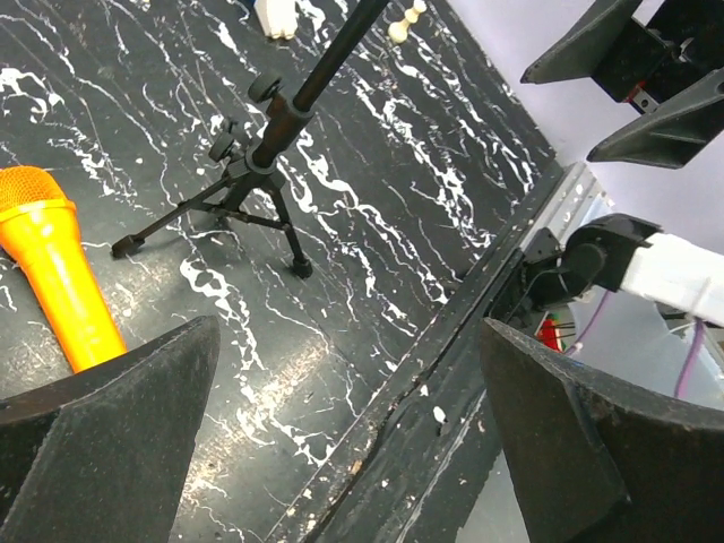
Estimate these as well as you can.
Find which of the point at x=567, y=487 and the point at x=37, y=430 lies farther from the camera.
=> the point at x=567, y=487
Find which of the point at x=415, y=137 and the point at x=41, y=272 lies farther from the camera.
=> the point at x=415, y=137
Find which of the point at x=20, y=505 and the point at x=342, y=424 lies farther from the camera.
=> the point at x=342, y=424
